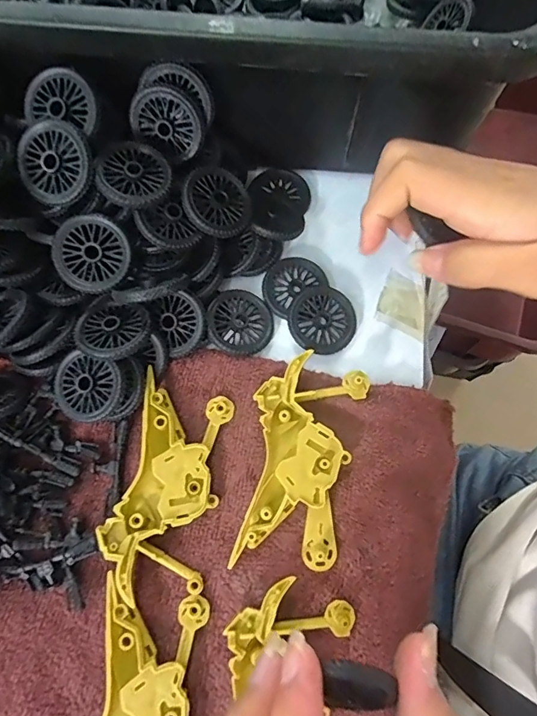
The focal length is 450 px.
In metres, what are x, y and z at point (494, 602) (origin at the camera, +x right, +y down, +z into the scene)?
(0.157, 0.170, 0.311)

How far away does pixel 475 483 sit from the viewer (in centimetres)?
39.2

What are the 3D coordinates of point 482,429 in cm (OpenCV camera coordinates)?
(52.0, 17.4, 108.5)

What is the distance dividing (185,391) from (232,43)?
16.4 cm

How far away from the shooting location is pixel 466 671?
0.287m

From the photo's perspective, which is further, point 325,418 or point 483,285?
point 325,418

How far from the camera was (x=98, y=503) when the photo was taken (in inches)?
8.86

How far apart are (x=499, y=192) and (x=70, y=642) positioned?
275 millimetres

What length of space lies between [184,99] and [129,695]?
27.6 cm

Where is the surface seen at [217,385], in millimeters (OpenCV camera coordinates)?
(-28, 15, 243)

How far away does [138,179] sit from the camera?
0.223 meters

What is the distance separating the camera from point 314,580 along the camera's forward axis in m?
0.215

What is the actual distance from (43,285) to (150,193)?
0.073 meters

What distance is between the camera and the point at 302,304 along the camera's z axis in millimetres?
251

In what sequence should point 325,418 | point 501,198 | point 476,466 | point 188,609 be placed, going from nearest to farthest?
point 501,198
point 188,609
point 325,418
point 476,466

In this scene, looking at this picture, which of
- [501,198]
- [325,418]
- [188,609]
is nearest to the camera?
[501,198]

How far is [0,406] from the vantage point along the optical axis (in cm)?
22.3

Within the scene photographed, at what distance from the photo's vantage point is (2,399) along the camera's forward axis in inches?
8.94

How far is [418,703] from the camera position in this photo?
0.460 feet

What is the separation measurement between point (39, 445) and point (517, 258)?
239 millimetres

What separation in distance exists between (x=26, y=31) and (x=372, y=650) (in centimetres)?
32.0

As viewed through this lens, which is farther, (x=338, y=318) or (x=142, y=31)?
(x=338, y=318)

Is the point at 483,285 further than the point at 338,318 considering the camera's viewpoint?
No
